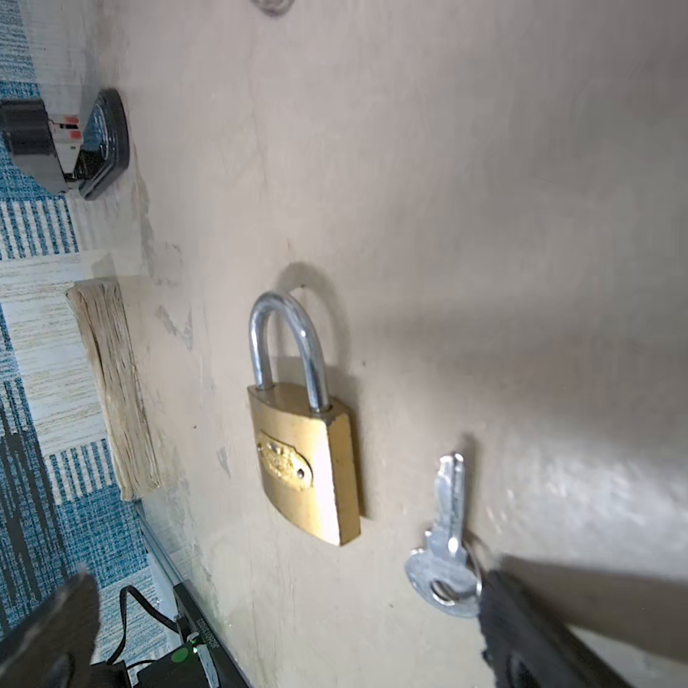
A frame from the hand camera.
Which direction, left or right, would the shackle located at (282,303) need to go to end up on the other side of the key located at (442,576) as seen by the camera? right
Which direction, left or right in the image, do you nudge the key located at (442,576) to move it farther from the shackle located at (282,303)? right
